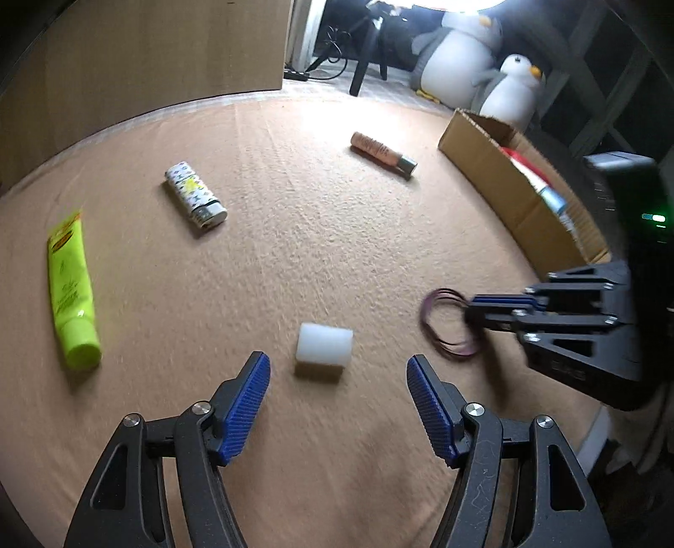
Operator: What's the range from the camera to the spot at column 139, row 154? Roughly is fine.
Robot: 7 in
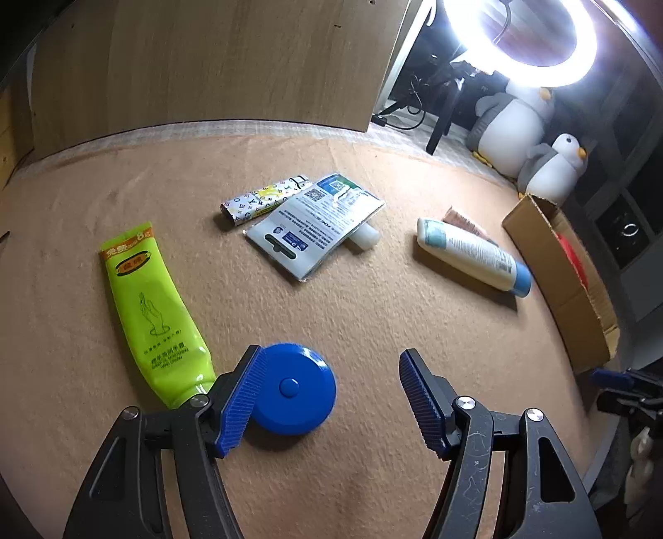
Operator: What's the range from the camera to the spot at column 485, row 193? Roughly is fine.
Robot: 14 in
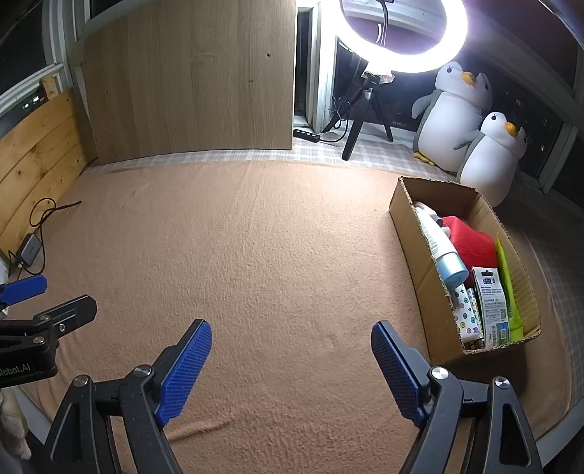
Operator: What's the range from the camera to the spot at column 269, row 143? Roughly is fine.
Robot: 19 in
